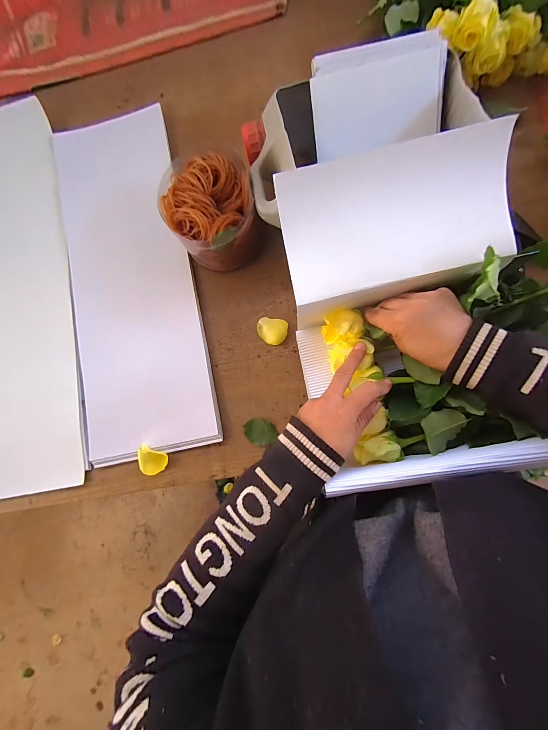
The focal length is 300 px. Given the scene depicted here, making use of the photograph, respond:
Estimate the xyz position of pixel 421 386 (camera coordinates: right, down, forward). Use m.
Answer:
(0.154, 0.023, 0.315)

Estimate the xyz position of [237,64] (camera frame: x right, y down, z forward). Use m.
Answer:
(-0.067, -0.544, 0.544)

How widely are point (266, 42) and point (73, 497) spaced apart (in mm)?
847

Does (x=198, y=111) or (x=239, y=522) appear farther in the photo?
(x=198, y=111)

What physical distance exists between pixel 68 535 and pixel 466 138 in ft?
6.135

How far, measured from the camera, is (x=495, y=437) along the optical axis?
29.8 cm

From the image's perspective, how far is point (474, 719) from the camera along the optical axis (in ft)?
0.449

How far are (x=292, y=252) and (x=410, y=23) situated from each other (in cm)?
45.1

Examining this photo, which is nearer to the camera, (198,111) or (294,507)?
(294,507)

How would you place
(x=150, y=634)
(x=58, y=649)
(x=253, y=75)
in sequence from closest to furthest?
(x=150, y=634) < (x=253, y=75) < (x=58, y=649)

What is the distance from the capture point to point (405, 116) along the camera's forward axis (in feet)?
1.275

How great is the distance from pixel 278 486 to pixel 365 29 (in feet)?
2.297

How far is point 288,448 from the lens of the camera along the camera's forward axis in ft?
0.928

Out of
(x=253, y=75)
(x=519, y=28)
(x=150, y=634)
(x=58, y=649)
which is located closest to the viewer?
(x=150, y=634)

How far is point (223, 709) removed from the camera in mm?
182

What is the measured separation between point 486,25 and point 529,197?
22.9cm

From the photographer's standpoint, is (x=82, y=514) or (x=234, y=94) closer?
(x=234, y=94)

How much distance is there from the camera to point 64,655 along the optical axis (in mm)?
1333

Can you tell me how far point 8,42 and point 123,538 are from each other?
1600 mm

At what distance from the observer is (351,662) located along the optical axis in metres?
0.154

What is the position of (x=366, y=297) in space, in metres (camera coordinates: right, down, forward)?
(0.099, -0.072, 0.320)

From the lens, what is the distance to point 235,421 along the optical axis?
0.461 meters

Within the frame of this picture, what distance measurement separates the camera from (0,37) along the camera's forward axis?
58.9 cm
